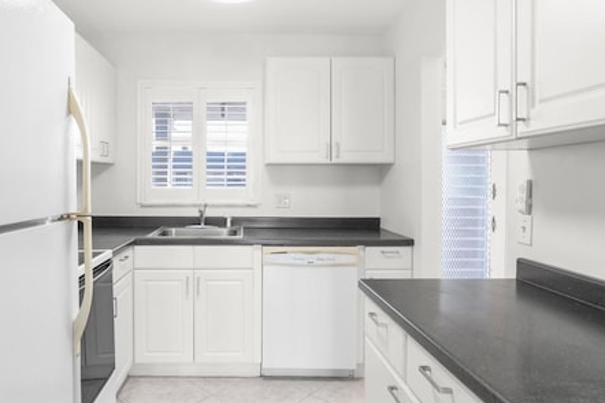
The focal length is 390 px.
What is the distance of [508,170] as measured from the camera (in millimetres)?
1648

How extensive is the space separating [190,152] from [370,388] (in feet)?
7.21

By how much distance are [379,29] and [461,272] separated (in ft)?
6.02

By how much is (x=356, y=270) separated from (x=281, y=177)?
992 millimetres

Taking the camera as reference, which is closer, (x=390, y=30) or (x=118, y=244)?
(x=118, y=244)

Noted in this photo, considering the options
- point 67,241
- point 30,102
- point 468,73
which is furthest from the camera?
point 468,73

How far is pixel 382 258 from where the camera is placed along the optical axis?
8.47 feet

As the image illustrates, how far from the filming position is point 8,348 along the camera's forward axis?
0.76 m

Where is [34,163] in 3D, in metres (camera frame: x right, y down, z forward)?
(-0.63, -0.09, 0.84)

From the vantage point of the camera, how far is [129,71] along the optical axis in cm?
292

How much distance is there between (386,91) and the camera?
287 cm

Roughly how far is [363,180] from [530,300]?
1.96m

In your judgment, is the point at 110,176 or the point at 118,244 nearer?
the point at 118,244

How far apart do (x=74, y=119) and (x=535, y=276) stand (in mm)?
1596

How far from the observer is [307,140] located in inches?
112

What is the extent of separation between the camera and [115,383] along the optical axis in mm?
1942

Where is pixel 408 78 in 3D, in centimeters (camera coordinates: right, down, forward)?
(67, -80, 265)

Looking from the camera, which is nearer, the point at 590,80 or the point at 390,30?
the point at 590,80

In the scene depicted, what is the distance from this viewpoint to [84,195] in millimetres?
1130

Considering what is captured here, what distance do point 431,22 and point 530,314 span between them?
5.80ft

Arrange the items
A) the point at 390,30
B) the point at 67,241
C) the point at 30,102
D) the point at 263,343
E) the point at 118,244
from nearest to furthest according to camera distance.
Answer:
the point at 30,102
the point at 67,241
the point at 118,244
the point at 263,343
the point at 390,30

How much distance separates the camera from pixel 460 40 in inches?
55.3

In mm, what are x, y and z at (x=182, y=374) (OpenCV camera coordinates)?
(-776, 1107, 2493)
